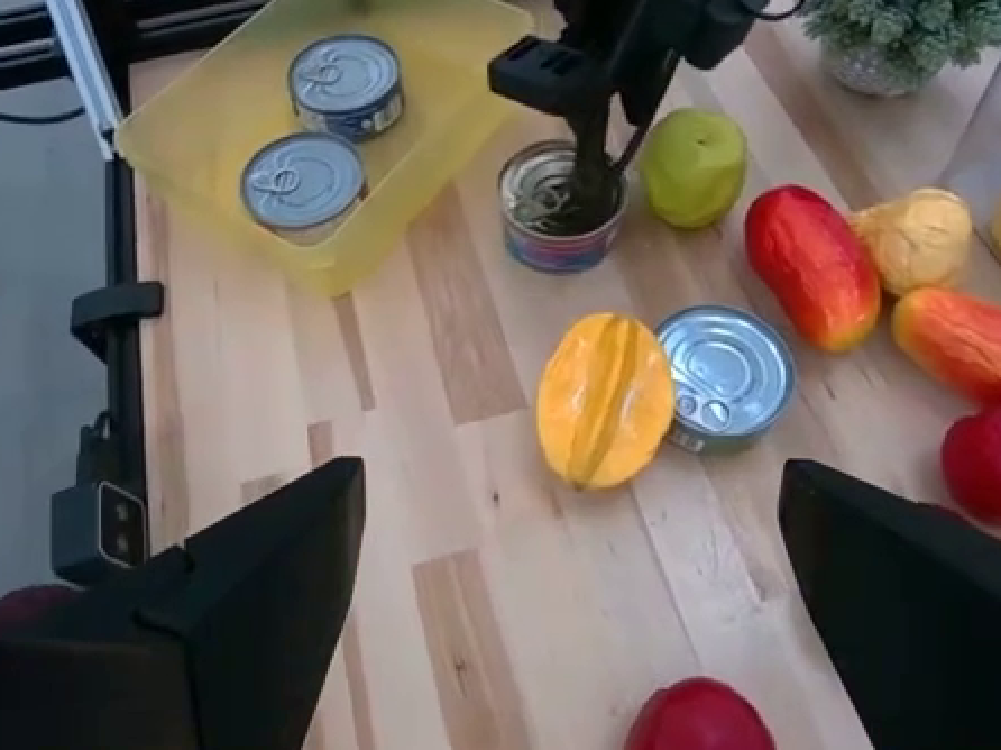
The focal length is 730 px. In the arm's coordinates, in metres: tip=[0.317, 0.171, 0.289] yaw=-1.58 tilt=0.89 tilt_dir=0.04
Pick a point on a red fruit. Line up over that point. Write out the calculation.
Red fruit: pixel (696, 721)
Where the gripper would land: (557, 701)
Gap right in the image ≈ 0.060 m
Gap up in the image ≈ -0.013 m
Image right, in the arm's axes = (cos(yaw), sin(yaw)) = (cos(-1.58), sin(-1.58)) = (-0.009, -1.000)
Image up, in the arm's axes = (-sin(yaw), cos(yaw)) = (1.000, -0.009)
Move = gap right × image right + gap up × image up = 0.060 × (-0.009, -1.000) + (-0.013) × (1.000, -0.009) = (-0.014, -0.060) m
Goal = tip + move = (0.317, 0.171) + (-0.014, -0.060) = (0.303, 0.111) m
Length of the move = √((-0.014)² + (-0.060)²) = 0.062 m
Lined up before moving (within 0.02 m)? 0.062 ≥ 0.02, so no
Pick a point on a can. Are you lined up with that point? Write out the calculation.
Can: pixel (732, 360)
Where the gripper would land: (557, 701)
Gap right in the image ≈ 0.107 m
Gap up in the image ≈ 0.178 m
Image right, in the arm's axes = (cos(yaw), sin(yaw)) = (cos(-1.58), sin(-1.58)) = (-0.009, -1.000)
Image up, in the arm's axes = (-sin(yaw), cos(yaw)) = (1.000, -0.009)
Move = gap right × image right + gap up × image up = 0.107 × (-0.009, -1.000) + 0.178 × (1.000, -0.009) = (0.177, -0.109) m
Goal = tip + move = (0.317, 0.171) + (0.177, -0.109) = (0.494, 0.062) m
Length of the move = √(0.177² + (-0.109)²) = 0.208 m
Lined up (within 0.02 m)? 0.208 ≥ 0.02, so no
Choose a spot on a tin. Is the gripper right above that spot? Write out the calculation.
Tin: pixel (304, 178)
Where the gripper would land: (557, 701)
Gap right in the image ≈ -0.164 m
Gap up in the image ≈ 0.324 m
Image right, in the arm's axes = (cos(yaw), sin(yaw)) = (cos(-1.58), sin(-1.58)) = (-0.009, -1.000)
Image up, in the arm's axes = (-sin(yaw), cos(yaw)) = (1.000, -0.009)
Move = gap right × image right + gap up × image up = -0.164 × (-0.009, -1.000) + 0.324 × (1.000, -0.009) = (0.325, 0.161) m
Goal = tip + move = (0.317, 0.171) + (0.325, 0.161) = (0.642, 0.332) m
Length of the move = √(0.325² + 0.161²) = 0.363 m
Lined up (within 0.02 m)? 0.363 ≥ 0.02, so no
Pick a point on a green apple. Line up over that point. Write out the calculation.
Green apple: pixel (692, 156)
Where the gripper would land: (557, 701)
Gap right in the image ≈ 0.094 m
Gap up in the image ≈ 0.308 m
Image right, in the arm's axes = (cos(yaw), sin(yaw)) = (cos(-1.58), sin(-1.58)) = (-0.009, -1.000)
Image up, in the arm's axes = (-sin(yaw), cos(yaw)) = (1.000, -0.009)
Move = gap right × image right + gap up × image up = 0.094 × (-0.009, -1.000) + 0.308 × (1.000, -0.009) = (0.307, -0.097) m
Goal = tip + move = (0.317, 0.171) + (0.307, -0.097) = (0.624, 0.074) m
Length of the move = √(0.307² + (-0.097)²) = 0.322 m
Lined up before moving (within 0.02 m)? 0.322 ≥ 0.02, so no
